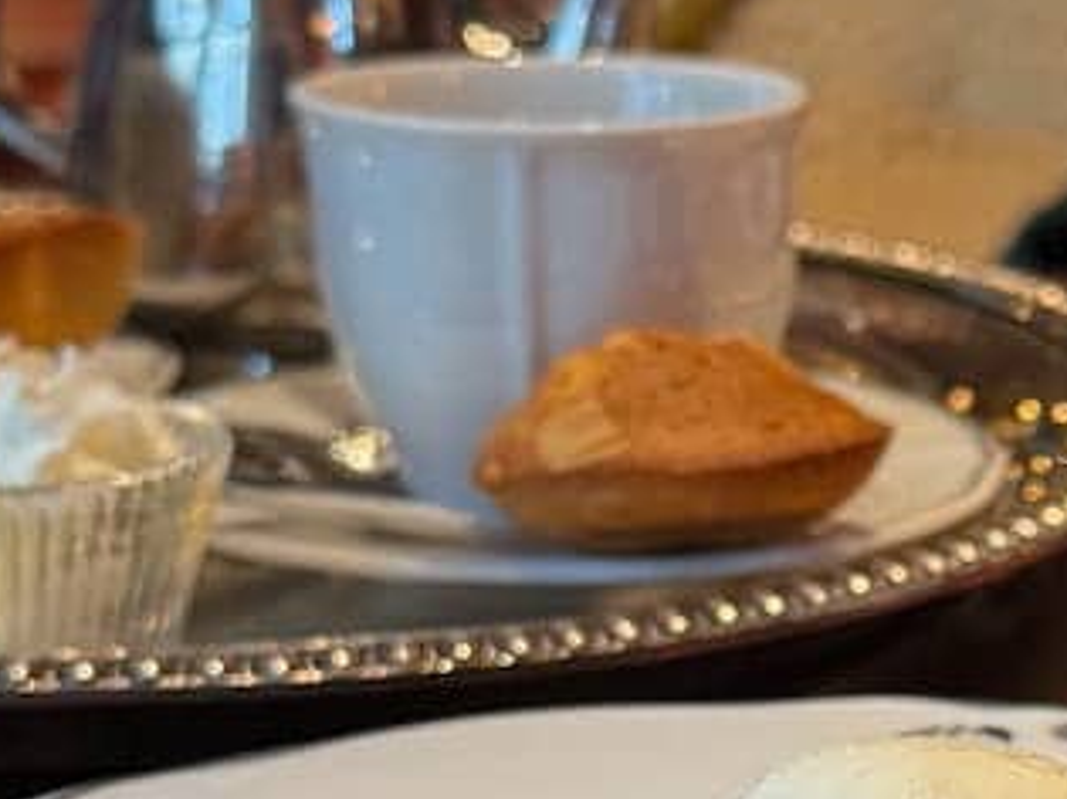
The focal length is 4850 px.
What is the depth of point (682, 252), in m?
0.702
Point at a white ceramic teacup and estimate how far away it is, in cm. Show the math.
Pixel: (536, 225)
Edge pixels: (323, 289), (794, 140)
Size in the image = √((794 - 323)² + (289 - 140)²) = 494 px
True size ≈ 7.1 cm
Distance from the camera = focal length × true size / size in the image = 4850 × 7.1 / 494 = 69.7 cm
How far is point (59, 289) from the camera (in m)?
0.720
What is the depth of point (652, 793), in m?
0.581
